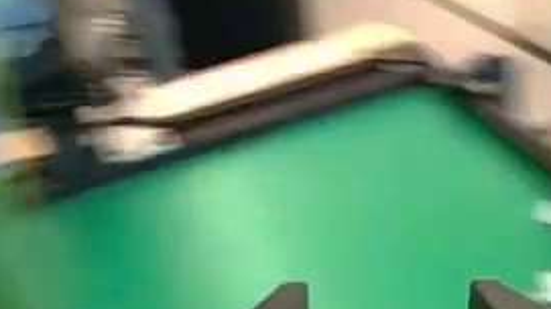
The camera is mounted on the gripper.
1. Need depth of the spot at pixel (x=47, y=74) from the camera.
23.0 inches.
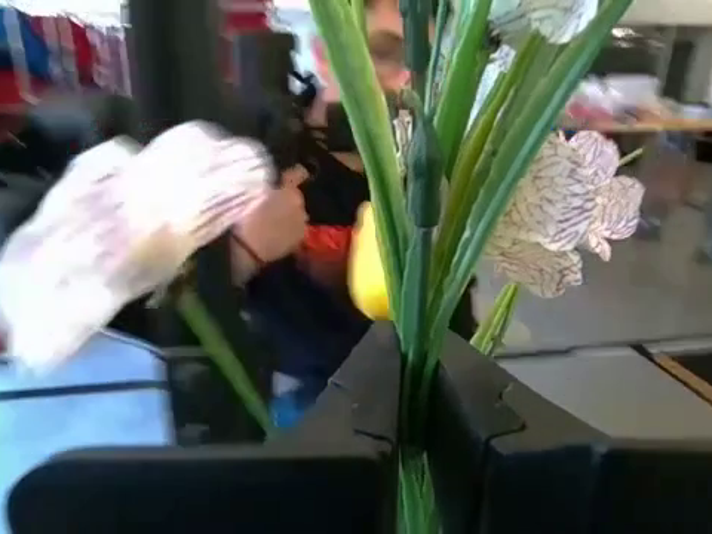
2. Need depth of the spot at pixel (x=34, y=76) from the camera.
105.6 inches.
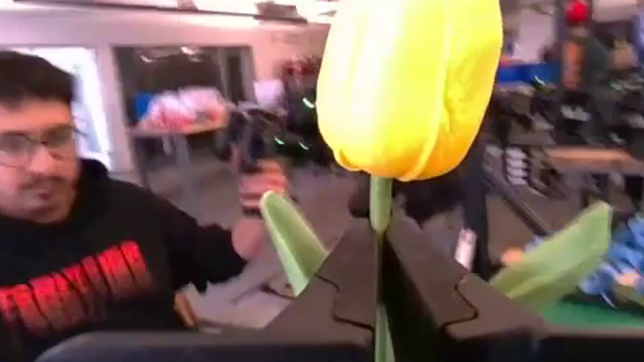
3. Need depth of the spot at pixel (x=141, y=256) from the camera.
28.8 inches.
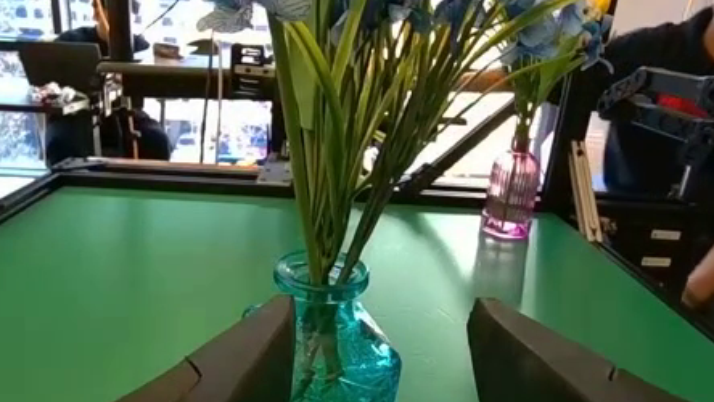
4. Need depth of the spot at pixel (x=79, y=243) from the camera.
21.8 inches.
